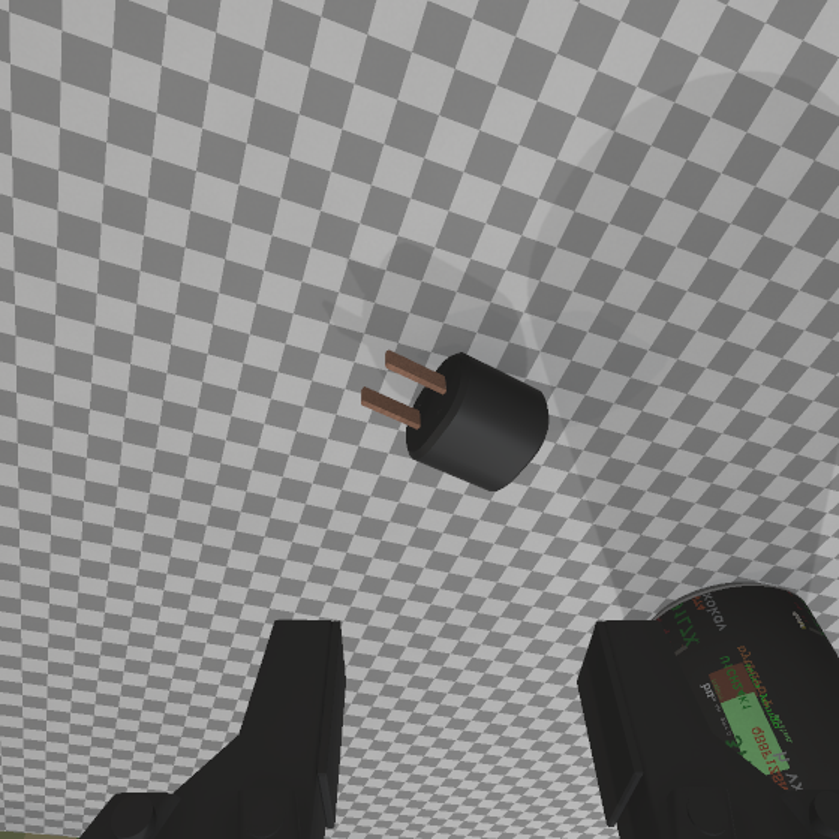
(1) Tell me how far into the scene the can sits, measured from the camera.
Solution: 0.21m.
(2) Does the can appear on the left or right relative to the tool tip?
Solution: Right.
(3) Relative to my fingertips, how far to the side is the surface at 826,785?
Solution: Right: 0.11m.
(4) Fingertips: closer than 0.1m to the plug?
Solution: Yes.
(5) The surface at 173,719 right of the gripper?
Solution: No.
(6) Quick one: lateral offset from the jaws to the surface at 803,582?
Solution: Right: 0.14m.
